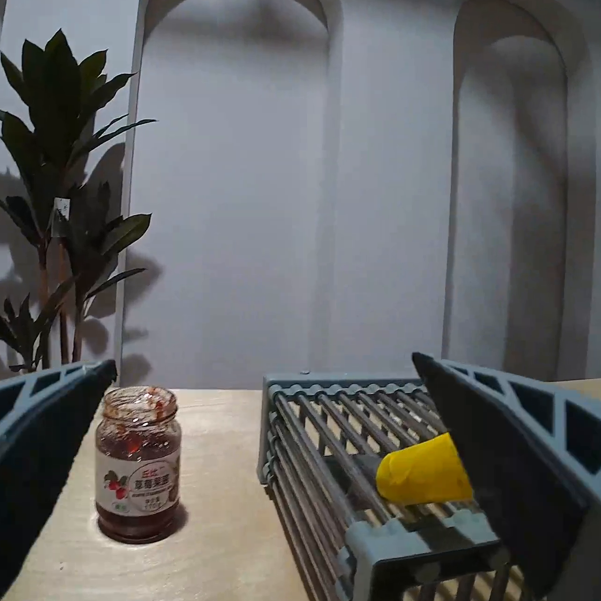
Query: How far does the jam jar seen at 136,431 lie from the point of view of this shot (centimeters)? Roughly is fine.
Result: 28cm.
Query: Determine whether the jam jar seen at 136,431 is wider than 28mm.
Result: Yes.
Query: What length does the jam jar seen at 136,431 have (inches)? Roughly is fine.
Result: 4in.
